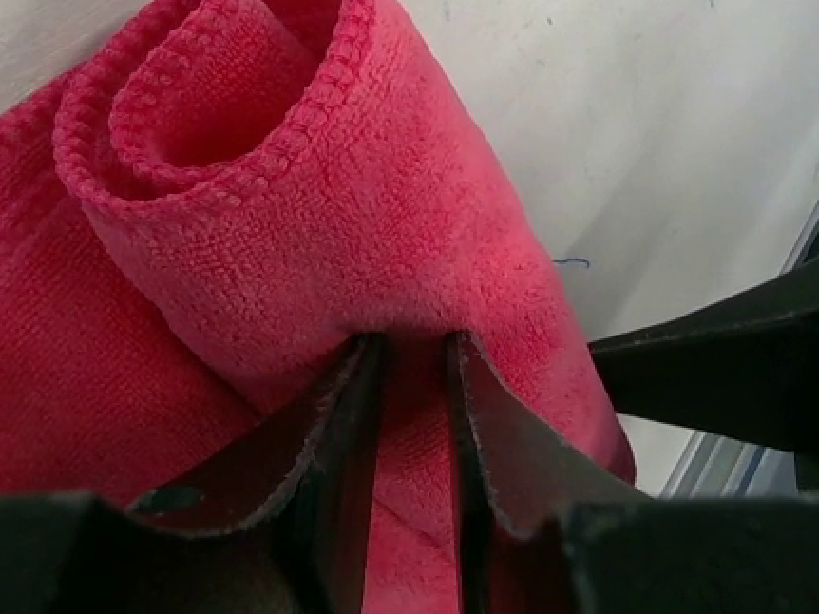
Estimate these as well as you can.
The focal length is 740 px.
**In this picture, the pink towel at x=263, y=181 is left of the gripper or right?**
left

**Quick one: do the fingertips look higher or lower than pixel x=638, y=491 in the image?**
higher

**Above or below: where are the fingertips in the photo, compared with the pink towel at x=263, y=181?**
below

